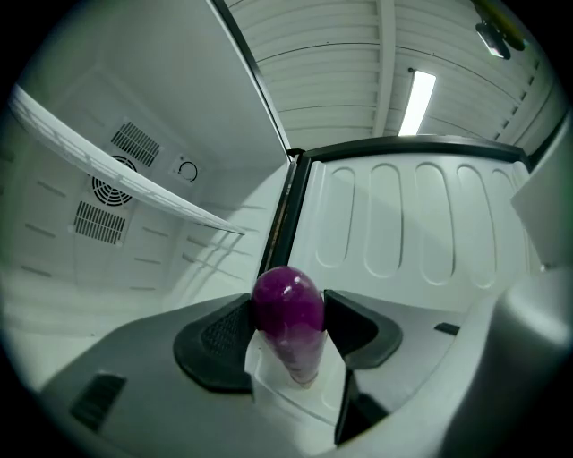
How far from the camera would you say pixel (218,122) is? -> Looks like 17.2 cm.
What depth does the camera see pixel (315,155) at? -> Roughly 21.6 cm from the viewpoint.
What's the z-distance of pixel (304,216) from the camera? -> Roughly 18.8 cm.
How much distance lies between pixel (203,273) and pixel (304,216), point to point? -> My estimate is 20.6 cm.
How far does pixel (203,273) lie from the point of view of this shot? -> About 21.9 cm from the camera.
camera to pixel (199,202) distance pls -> It's about 27.5 cm away.
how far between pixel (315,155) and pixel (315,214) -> Close to 11.2 cm.
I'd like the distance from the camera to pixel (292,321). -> Pixel (292,321) sits about 6.7 cm away.
